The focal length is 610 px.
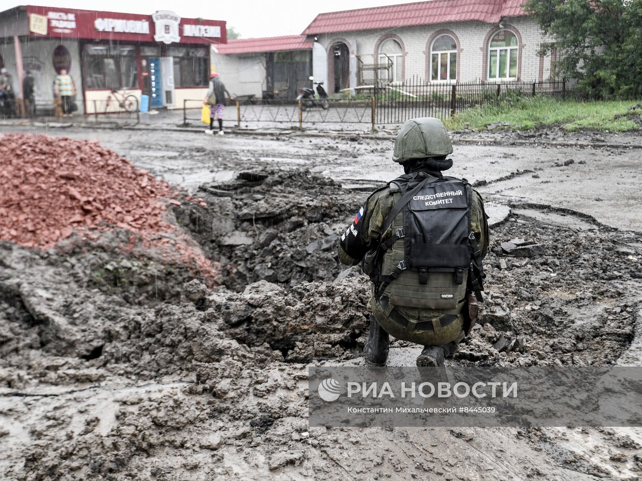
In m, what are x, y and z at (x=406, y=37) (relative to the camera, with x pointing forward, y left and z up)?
(31.49, -4.38, 10.45)

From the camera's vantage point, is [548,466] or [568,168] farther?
[568,168]

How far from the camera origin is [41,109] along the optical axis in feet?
96.5

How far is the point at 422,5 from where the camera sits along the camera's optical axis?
101 ft

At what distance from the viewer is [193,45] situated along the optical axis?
1342 inches

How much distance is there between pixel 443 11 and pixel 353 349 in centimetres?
2880

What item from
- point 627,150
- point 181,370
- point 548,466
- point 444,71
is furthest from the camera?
point 444,71

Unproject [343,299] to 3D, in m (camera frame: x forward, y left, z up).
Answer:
(4.59, -0.17, -0.45)

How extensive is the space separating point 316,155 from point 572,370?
1073cm

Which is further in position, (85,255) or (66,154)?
(66,154)

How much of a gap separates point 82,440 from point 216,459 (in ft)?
2.33

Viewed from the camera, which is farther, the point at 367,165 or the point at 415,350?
the point at 367,165

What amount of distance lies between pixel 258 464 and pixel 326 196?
17.6ft

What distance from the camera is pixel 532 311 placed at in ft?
15.9

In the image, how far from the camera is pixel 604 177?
10.3 metres

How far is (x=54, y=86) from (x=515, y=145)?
2286 cm

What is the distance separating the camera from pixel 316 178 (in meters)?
9.00

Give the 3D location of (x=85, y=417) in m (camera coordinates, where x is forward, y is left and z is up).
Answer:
(3.32, 1.29, -0.97)

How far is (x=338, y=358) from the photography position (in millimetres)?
4085

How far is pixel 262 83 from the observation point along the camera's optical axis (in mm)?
37653

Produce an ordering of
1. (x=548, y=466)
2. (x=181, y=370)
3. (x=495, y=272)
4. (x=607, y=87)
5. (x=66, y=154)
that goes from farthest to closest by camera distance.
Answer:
(x=607, y=87)
(x=66, y=154)
(x=495, y=272)
(x=181, y=370)
(x=548, y=466)

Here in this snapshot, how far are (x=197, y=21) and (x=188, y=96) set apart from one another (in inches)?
158

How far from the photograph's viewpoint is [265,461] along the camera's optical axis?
293cm
